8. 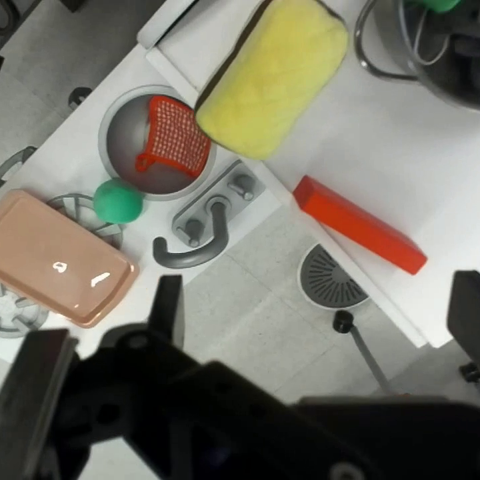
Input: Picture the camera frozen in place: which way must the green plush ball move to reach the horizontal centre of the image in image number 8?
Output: right
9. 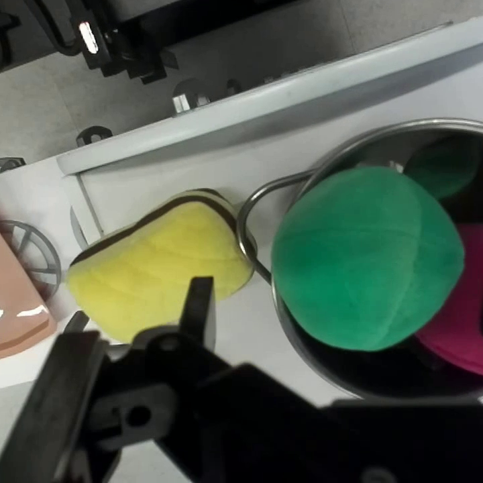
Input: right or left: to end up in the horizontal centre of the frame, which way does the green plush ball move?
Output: left
